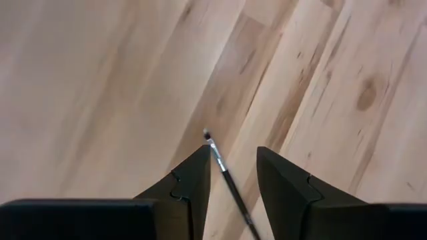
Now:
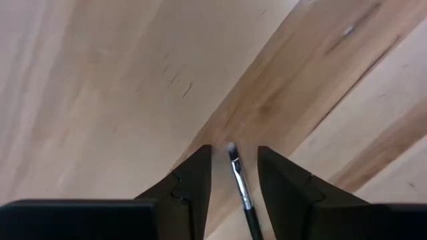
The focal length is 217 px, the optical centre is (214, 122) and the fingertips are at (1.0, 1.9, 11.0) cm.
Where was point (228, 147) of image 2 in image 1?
[203, 131]
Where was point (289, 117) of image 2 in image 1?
[232, 109]
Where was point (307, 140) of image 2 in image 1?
[244, 122]
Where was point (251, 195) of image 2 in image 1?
[226, 160]
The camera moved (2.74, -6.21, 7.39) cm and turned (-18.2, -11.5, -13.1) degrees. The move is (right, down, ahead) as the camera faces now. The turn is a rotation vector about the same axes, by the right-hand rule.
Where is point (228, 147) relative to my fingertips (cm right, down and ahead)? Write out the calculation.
Same point in image 1: (203, 131)
Lens distortion: small
Corrected for the turn = (203, 131) rotated by (18.2, 11.5, 13.1) degrees = (254, 63)
Disparity in y = 63 - 147 = -84 px
Pixels from centre = 63 - 122 = -59 px
Depth = (focal length * move down - pixels from centre * move ahead) / disparity = (217 * (-6.21) - (-59) * 7.39) / (-84) = (-1347.57 - (-436.01)) / (-84) = -911.56 / (-84) = 10.9 cm
Right of the camera = (x - centre x) * depth / focal length = (228 - 214) * 10.9 / 217 = 0.7 cm
Down from the camera = (y - centre y) * depth / focal length = (147 - 122) * 10.9 / 217 = 1.3 cm
From the fingertips = (right, down, depth) - fingertips = (0.7, 1.3, 10.9) - (1.0, 1.9, 11.0) = (-0.3, -0.6, -0.1) cm
Would the fingertips close on that exact spot? yes
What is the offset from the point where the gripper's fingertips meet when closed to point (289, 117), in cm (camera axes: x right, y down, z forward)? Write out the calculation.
Same point in image 1: (232, 109)
Lens distortion: small
Corrected for the turn = (232, 109) rotated by (18.2, 11.5, 13.1) degrees = (292, 45)
Disparity in y = 45 - 117 = -72 px
Pixels from centre = 45 - 122 = -77 px
Depth = (focal length * move down - pixels from centre * move ahead) / disparity = (217 * (-6.21) - (-77) * 7.39) / (-72) = (-1347.57 - (-569.03)) / (-72) = -778.54 / (-72) = 10.8 cm
Right of the camera = (x - centre x) * depth / focal length = (289 - 214) * 10.8 / 217 = 3.7 cm
Down from the camera = (y - centre y) * depth / focal length = (117 - 122) * 10.8 / 217 = -0.2 cm
From the fingertips = (right, down, depth) - fingertips = (3.7, -0.2, 10.8) - (1.0, 1.9, 11.0) = (2.7, -2.1, -0.2) cm
Would the fingertips close on that exact spot? no
